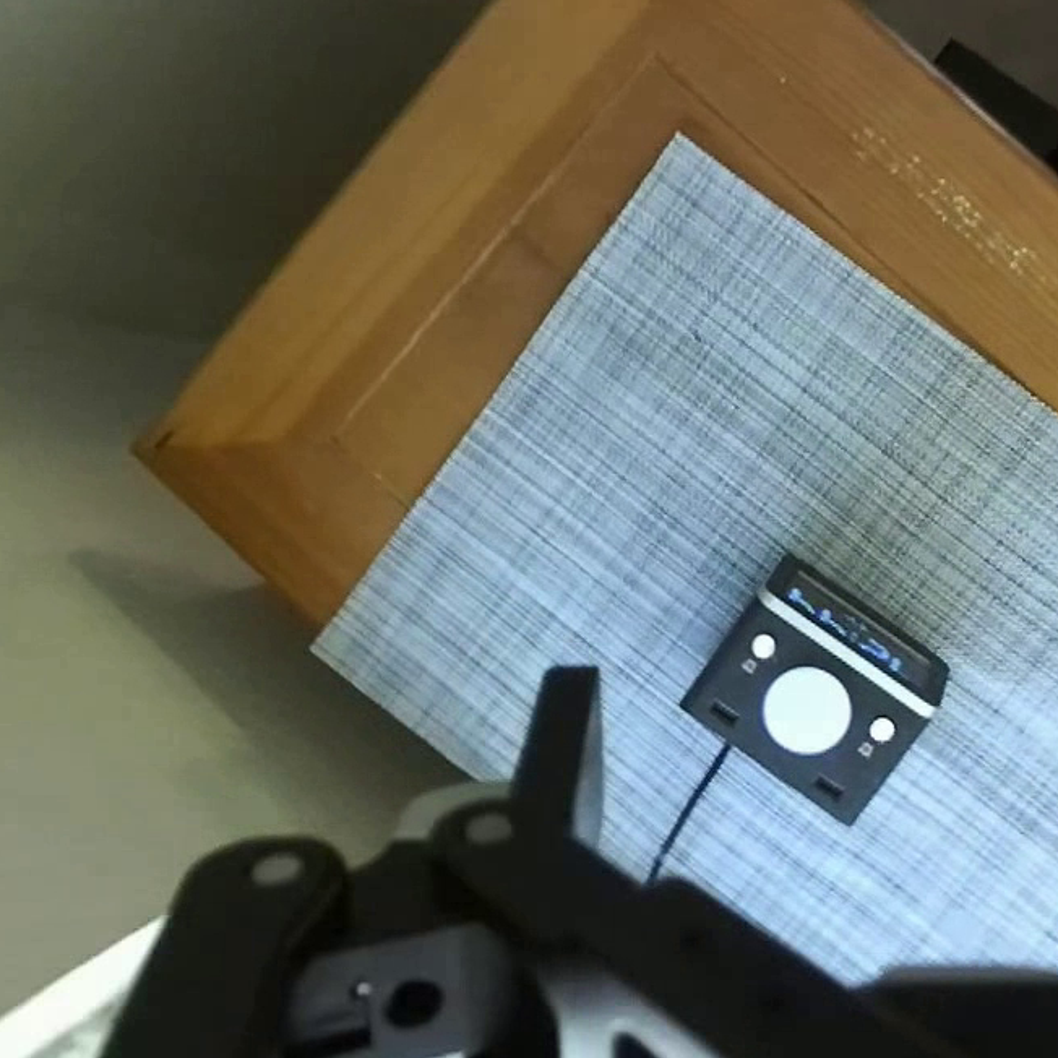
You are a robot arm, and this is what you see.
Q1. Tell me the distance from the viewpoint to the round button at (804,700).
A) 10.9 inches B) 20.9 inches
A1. B

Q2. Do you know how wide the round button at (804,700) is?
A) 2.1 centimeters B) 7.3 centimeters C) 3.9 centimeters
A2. C

